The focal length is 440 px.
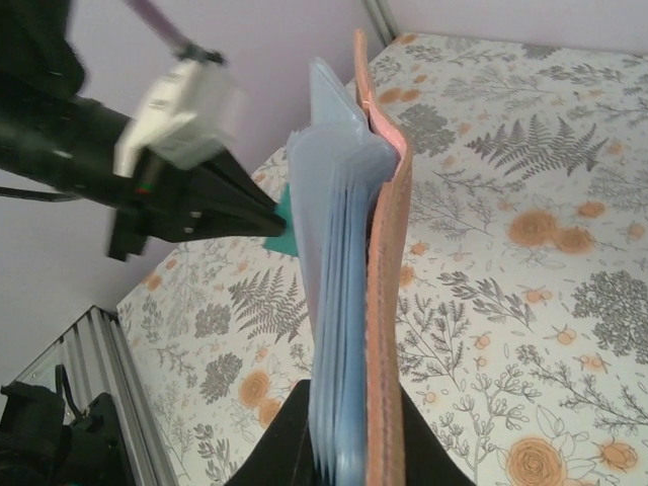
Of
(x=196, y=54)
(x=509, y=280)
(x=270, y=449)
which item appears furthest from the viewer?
(x=509, y=280)

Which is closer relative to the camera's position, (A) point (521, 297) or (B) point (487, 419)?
(B) point (487, 419)

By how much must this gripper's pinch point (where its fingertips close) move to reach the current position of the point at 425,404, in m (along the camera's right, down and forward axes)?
(0.083, 0.108, 0.283)

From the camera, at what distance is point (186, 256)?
715mm

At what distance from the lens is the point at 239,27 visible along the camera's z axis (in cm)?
69.4

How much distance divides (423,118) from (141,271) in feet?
1.789

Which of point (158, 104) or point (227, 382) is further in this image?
point (227, 382)

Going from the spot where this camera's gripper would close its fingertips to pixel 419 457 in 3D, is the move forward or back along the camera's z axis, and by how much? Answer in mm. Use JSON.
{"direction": "back", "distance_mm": 36}

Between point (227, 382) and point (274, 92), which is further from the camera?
point (274, 92)

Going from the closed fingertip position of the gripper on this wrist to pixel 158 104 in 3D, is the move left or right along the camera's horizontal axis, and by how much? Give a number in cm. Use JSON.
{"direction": "left", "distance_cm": 9.0}

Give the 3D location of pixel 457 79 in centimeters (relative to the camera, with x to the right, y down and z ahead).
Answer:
(19.7, -24.2, 63.4)

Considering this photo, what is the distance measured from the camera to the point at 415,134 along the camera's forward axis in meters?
0.606

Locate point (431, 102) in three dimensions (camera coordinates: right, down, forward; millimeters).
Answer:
(159, -206, 633)

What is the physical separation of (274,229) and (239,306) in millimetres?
306

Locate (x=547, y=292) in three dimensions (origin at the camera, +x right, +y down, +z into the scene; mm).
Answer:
(201, 44, 380)

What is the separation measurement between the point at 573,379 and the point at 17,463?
509 millimetres

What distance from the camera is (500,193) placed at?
47.1cm

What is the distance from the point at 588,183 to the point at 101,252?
0.710m

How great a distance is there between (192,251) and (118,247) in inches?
17.92

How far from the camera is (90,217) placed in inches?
27.55

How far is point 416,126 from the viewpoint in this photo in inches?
24.21

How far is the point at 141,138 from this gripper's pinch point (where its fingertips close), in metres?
0.194

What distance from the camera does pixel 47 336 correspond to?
74.7 cm

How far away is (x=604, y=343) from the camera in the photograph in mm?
333

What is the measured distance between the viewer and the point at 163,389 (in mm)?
559

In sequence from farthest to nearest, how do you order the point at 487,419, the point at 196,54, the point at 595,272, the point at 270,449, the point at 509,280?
1. the point at 509,280
2. the point at 595,272
3. the point at 487,419
4. the point at 196,54
5. the point at 270,449

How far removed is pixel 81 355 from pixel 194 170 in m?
0.570
